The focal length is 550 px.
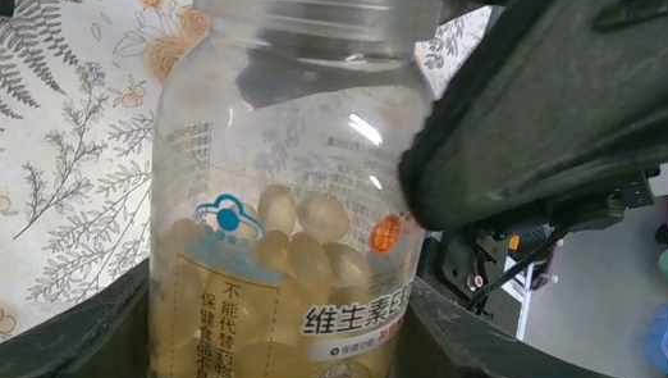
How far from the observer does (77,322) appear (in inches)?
3.55

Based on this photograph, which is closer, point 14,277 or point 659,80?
point 659,80

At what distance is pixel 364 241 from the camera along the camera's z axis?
0.275ft

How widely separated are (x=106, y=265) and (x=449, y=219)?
0.267 metres

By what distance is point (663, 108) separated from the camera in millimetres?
88

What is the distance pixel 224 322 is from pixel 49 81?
0.929ft

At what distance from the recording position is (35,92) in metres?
0.304

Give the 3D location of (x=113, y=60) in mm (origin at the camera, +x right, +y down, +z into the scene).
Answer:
(-142, -82, 341)

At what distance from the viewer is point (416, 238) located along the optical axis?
92 millimetres

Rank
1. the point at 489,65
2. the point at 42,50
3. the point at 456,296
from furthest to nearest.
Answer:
the point at 456,296 → the point at 42,50 → the point at 489,65

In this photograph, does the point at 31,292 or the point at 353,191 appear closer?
the point at 353,191

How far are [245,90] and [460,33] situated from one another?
56.5cm

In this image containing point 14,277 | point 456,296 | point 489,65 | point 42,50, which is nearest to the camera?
point 489,65

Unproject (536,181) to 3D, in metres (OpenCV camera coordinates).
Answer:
(0.029, -0.001, 0.083)

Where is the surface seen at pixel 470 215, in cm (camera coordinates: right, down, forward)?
(1.9, 0.4, 8.1)

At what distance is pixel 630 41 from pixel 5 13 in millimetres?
331

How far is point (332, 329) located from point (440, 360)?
0.017 meters

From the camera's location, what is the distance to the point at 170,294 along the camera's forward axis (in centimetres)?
9.2

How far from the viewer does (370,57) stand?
7.9 centimetres

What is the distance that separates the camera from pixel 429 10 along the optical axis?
8.3 centimetres

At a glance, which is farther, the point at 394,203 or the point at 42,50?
the point at 42,50

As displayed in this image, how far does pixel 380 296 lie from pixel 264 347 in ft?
0.067

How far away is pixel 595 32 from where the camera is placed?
7.5cm
